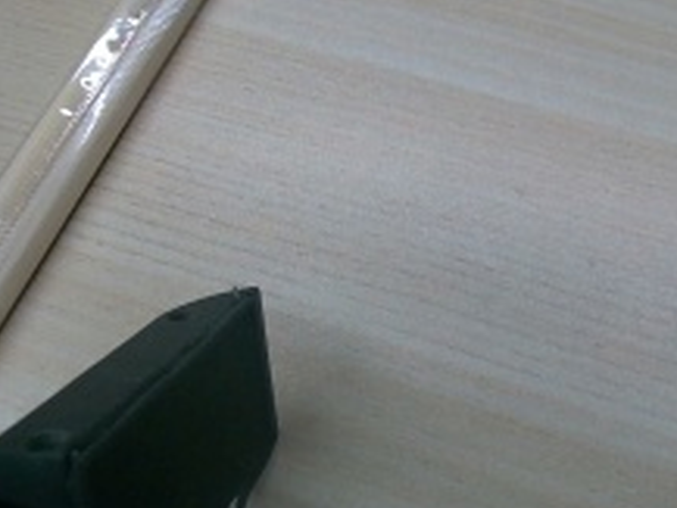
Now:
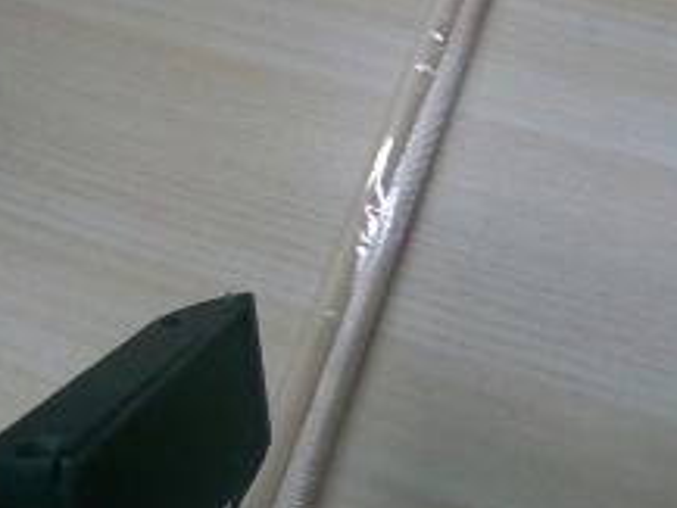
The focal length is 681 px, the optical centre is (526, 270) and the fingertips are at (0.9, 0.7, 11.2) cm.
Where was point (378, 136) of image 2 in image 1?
[95, 34]
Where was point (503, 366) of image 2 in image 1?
[198, 283]
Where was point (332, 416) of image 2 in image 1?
out of view
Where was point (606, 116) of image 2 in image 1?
[363, 27]
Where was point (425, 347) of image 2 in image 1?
[114, 262]
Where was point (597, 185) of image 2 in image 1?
[340, 96]
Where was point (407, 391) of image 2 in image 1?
[82, 309]
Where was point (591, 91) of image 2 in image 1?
[351, 3]
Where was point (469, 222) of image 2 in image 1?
[190, 133]
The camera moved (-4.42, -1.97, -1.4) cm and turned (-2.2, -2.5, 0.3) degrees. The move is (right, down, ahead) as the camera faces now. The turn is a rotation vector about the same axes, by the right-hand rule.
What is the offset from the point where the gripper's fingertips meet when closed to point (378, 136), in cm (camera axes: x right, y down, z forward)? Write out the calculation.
Same point in image 1: (95, 34)
Lens distortion: small
Without the rotation = (95, 34) rotated by (2.2, 2.5, -0.3) degrees = (129, 13)
Shift in x = 129 − 378 = -249 px
Pixels from centre = 129 − 526 = -397 px
Depth = (focal length × move right − pixels from centre × move ahead) ÷ shift = (681 × (-4.42) − (-397) × (-1.4)) ÷ (-249) = (-3010.02 − 555.8) ÷ (-249) = -3565.82 ÷ (-249) = 14.3 cm
Right of the camera = (x − centre x) × depth ÷ focal length = (378 − 526) × 14.3 ÷ 681 = -3.1 cm
Down from the camera = (y − centre y) × depth ÷ focal length = (136 − 270) × 14.3 ÷ 681 = -2.8 cm
Offset = (right, down, depth) − fingertips = (-3.1, -2.8, 14.3) − (0.9, 0.7, 11.2) = (-4.0, -3.5, 3.1) cm
Between the fingers? no
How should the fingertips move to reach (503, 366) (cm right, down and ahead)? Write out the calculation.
Same point in image 1: (198, 283)
Lens distortion: small
Without the rotation = (198, 283) rotated by (2.2, 2.5, -0.3) degrees = (234, 258)
Shift in x = 234 − 503 = -269 px
Pixels from centre = 234 − 526 = -292 px
Depth = (focal length × move right − pixels from centre × move ahead) ÷ shift = (681 × (-4.42) − (-292) × (-1.4)) ÷ (-269) = (-3010.02 − 408.8) ÷ (-269) = -3418.82 ÷ (-269) = 12.7 cm
Right of the camera = (x − centre x) × depth ÷ focal length = (503 − 526) × 12.7 ÷ 681 = -0.4 cm
Down from the camera = (y − centre y) × depth ÷ focal length = (366 − 270) × 12.7 ÷ 681 = 1.8 cm
Offset = (right, down, depth) − fingertips = (-0.4, 1.8, 12.7) − (0.9, 0.7, 11.2) = (-1.3, 1.1, 1.5) cm
Between the fingers? maybe
